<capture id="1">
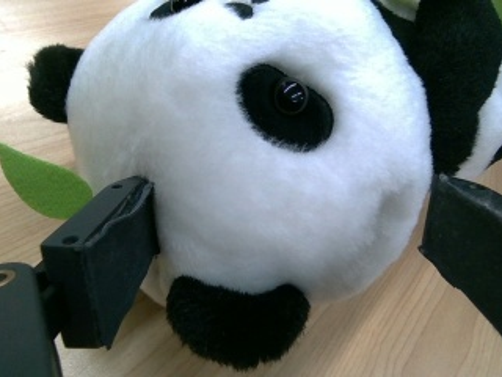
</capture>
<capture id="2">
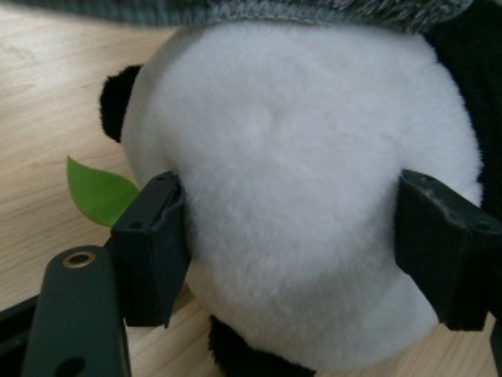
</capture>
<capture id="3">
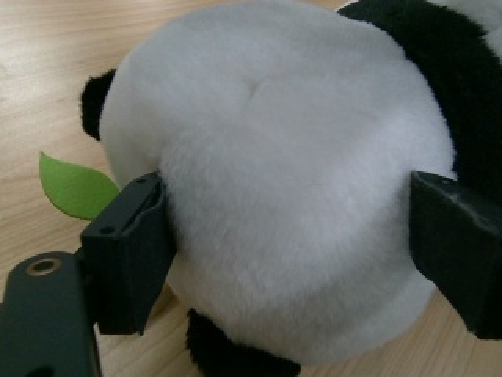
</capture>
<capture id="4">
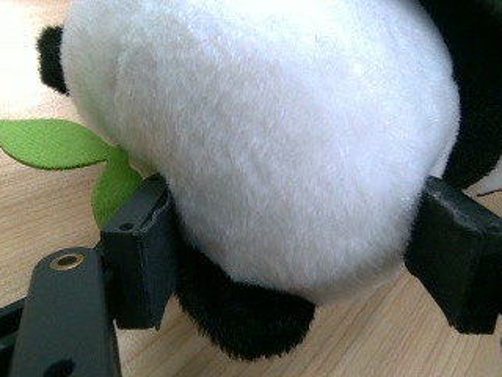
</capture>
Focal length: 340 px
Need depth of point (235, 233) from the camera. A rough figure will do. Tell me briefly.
Estimated at 8cm.
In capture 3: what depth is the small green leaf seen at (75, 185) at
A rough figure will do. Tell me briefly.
17cm, roughly.
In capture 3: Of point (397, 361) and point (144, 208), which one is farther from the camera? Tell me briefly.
Point (397, 361) is further away.
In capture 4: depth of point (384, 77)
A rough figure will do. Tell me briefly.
8cm from the camera.
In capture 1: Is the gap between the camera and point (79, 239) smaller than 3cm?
no
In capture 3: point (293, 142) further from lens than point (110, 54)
no
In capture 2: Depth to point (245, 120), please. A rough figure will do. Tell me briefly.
Roughly 8cm.
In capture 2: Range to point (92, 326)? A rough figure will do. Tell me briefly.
Approximately 5cm.
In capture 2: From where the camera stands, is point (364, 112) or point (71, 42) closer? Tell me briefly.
The nearer one is point (364, 112).
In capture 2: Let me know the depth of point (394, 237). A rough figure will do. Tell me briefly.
8cm, roughly.
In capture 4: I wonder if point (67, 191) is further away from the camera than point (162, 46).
yes
